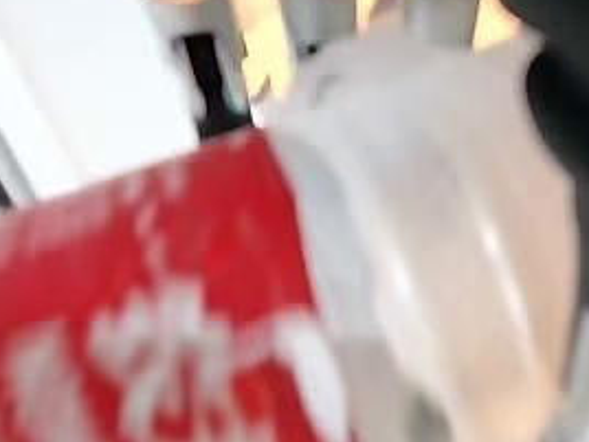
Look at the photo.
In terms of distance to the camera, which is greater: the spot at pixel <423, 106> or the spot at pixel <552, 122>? The spot at pixel <423, 106>
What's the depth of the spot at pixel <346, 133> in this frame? 8.7 centimeters
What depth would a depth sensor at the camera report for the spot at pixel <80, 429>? 7.1 centimeters
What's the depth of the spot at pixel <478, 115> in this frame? 8.6 centimeters
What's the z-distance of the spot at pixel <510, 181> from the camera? 8.1 centimeters
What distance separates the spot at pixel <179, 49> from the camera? 15.2 centimeters
